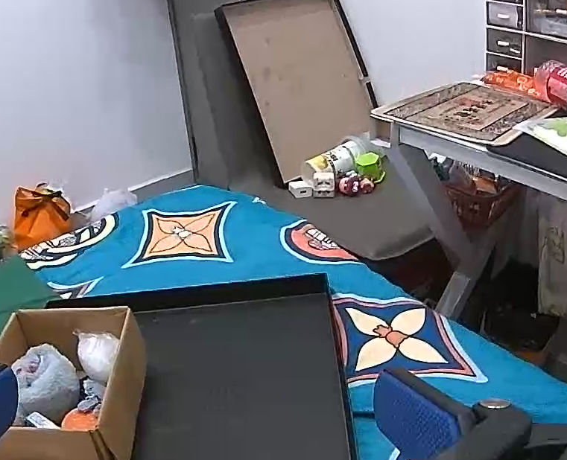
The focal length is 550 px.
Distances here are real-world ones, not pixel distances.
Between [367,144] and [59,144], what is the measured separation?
112.3 centimetres

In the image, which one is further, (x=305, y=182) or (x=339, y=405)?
(x=305, y=182)

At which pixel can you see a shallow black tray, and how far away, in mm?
(244,400), 596 mm

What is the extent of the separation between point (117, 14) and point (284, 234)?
49.84 inches

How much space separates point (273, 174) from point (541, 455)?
110.2cm

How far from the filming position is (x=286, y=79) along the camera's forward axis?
3.886 feet

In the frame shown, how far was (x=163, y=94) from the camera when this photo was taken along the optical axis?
1.983m

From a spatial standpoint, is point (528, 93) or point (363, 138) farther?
point (363, 138)

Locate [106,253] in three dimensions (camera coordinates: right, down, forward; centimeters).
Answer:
(-29.7, 4.0, 90.7)

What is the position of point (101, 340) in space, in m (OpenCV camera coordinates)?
(-0.200, 0.124, 0.587)

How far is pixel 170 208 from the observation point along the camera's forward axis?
40.24 inches

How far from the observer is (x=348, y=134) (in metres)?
1.257

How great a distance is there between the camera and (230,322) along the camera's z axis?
2.337 feet

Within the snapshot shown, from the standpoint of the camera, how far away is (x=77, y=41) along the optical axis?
5.577 feet

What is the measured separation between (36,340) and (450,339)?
500 mm

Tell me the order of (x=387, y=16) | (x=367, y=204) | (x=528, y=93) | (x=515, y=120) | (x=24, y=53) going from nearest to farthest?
(x=515, y=120) → (x=528, y=93) → (x=367, y=204) → (x=387, y=16) → (x=24, y=53)

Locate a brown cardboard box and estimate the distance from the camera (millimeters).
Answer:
(103, 428), 450 millimeters

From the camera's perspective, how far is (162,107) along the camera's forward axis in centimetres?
199.5

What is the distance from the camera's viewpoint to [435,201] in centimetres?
83.3

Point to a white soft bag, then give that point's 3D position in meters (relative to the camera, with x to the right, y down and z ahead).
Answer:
(97, 351), at (-0.202, 0.135, 0.578)
